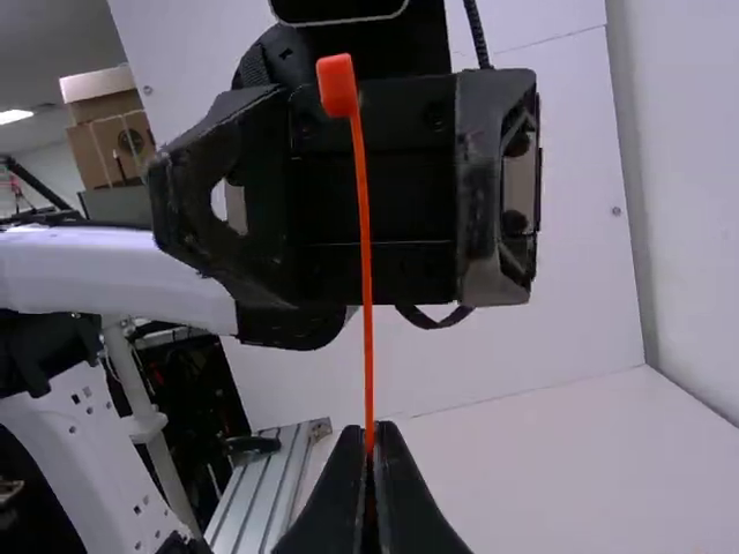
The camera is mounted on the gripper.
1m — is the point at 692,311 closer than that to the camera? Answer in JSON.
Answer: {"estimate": true}
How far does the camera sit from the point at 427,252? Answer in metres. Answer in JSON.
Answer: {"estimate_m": 0.142}
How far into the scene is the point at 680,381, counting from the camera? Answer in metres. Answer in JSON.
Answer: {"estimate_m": 0.798}
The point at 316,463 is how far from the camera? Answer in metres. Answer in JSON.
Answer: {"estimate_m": 0.803}
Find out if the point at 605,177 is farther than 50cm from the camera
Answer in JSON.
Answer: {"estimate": true}
